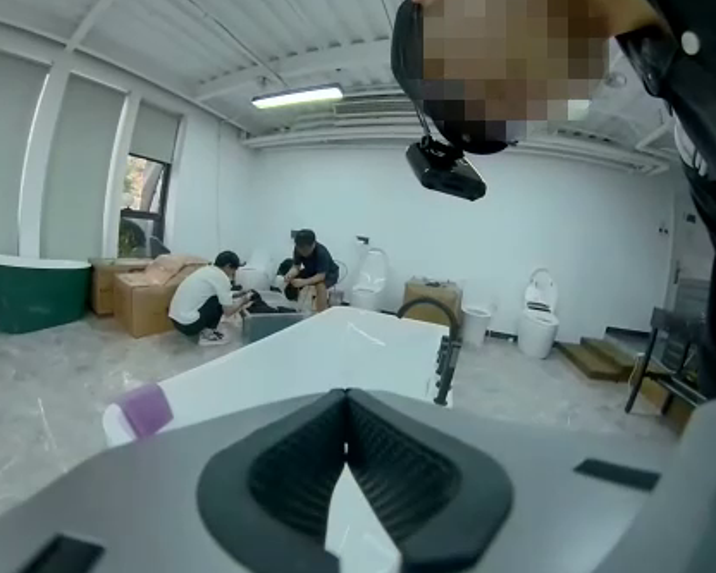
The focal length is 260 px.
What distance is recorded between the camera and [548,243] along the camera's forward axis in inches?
115.30

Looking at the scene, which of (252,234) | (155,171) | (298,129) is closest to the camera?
(155,171)

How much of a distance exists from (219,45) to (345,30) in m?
1.32

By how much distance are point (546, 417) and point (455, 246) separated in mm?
2248

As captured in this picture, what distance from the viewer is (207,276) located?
6.289 ft

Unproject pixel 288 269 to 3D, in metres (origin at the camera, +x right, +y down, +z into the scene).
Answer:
(-0.887, -0.213, 3.228)

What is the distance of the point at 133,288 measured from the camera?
67.77 inches

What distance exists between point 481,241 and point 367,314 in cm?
232.0

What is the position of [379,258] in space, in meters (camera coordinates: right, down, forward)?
(0.292, -0.369, 3.483)

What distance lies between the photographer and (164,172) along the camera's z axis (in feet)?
9.54

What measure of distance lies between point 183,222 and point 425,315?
11.270 ft

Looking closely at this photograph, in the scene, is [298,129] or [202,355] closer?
[202,355]

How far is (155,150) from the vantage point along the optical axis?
2.61 metres

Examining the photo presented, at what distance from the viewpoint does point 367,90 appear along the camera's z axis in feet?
8.31

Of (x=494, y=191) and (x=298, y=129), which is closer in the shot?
(x=494, y=191)

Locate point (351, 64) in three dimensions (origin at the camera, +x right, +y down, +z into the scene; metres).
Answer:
(-0.027, -2.025, 1.895)

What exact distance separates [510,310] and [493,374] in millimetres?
1251

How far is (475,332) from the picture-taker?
2.89 meters

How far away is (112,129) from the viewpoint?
1967 mm

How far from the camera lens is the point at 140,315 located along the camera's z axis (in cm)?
180.2

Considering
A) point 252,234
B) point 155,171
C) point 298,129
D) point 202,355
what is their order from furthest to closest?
point 252,234, point 298,129, point 155,171, point 202,355

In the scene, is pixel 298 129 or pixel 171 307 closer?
pixel 171 307

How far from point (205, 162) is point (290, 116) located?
147.2 centimetres
